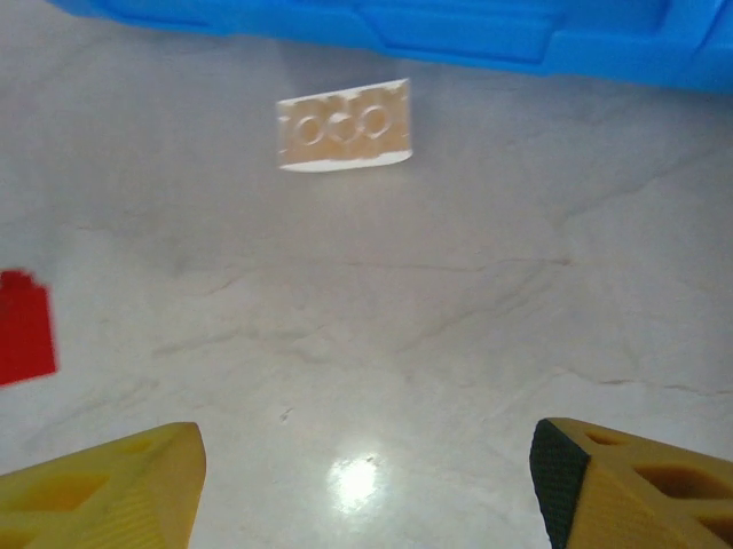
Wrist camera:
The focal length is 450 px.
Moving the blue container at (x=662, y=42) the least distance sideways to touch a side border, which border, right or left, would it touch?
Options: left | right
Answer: right
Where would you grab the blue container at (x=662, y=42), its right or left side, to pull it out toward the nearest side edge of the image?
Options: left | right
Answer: right
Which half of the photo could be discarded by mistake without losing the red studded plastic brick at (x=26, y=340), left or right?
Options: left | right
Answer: right
